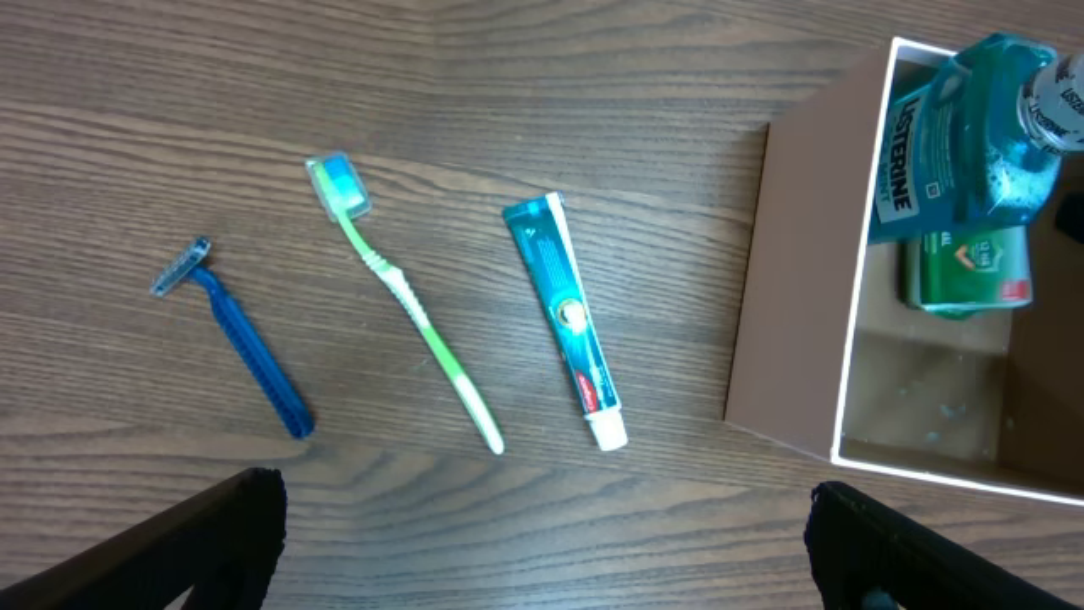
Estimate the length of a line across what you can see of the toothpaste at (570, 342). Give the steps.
Real size ≈ 14.3 cm
Opposite edges: (530, 200), (601, 450)
Size in pixels = sqrt((601 - 530)^2 + (450 - 200)^2) = 260 px
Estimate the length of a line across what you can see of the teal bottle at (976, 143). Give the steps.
Real size ≈ 7.5 cm
Opposite edges: (976, 44), (976, 229)
Size in pixels = 229 - 44 = 185 px
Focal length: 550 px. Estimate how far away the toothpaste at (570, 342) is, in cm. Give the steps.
Depth = focal length * real size / size in pixels = 550 * 14.3 / 260 = 30.2 cm
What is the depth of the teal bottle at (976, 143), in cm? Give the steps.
Depth = focal length * real size / size in pixels = 550 * 7.5 / 185 = 22.3 cm
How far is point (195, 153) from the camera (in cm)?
29.6
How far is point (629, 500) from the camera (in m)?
0.316
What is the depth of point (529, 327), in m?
0.313
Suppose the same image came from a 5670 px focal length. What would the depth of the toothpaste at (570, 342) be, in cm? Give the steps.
Depth = focal length * real size / size in pixels = 5670 * 14.3 / 260 = 311.9 cm
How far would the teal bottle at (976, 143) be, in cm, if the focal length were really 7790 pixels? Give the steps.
Depth = focal length * real size / size in pixels = 7790 * 7.5 / 185 = 315.8 cm
